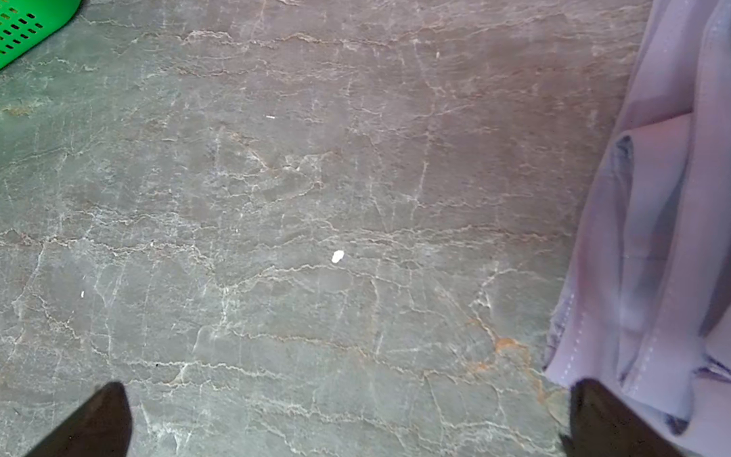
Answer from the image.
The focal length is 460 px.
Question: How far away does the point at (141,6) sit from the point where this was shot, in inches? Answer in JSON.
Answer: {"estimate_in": 13.4}

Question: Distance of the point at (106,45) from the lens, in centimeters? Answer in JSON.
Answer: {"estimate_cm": 33.9}

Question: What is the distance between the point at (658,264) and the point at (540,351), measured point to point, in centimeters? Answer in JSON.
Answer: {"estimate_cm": 6.4}

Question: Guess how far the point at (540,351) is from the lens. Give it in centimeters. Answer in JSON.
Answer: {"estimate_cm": 23.1}

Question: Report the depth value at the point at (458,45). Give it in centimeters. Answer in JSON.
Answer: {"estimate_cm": 27.2}

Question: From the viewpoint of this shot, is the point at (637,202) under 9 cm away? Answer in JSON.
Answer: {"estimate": false}

